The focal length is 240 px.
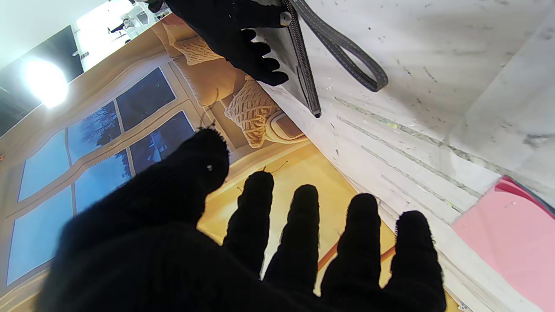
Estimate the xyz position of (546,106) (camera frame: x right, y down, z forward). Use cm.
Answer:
(14.1, -2.7, 12.0)

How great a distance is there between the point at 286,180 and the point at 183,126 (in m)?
0.39

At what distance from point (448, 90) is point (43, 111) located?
134.1 centimetres

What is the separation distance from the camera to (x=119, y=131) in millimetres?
804

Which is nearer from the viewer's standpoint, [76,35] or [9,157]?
[9,157]

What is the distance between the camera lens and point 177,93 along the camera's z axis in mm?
830

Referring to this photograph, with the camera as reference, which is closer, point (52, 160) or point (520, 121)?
point (520, 121)

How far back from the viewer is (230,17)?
0.831 feet

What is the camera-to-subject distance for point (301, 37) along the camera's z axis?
302 millimetres

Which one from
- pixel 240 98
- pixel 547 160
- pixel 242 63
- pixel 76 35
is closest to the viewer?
pixel 547 160

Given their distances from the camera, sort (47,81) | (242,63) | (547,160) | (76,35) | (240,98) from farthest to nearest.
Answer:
(76,35)
(47,81)
(240,98)
(242,63)
(547,160)

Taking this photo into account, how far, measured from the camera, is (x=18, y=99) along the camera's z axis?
9.264ft

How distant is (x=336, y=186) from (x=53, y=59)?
499.7 cm

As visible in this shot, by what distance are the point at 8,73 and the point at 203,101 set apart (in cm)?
390.9

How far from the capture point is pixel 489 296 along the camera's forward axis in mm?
299

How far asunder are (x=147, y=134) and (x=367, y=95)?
2.376 feet

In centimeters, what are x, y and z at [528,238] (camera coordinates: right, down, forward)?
(20.0, 6.4, 18.3)

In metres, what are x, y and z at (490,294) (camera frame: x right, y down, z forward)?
(0.272, 0.173, 0.296)

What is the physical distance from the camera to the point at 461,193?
223 millimetres

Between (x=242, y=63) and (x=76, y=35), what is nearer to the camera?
(x=242, y=63)

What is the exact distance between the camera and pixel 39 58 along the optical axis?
3411mm

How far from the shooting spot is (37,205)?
72.5cm

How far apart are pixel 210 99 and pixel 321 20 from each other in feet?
1.97
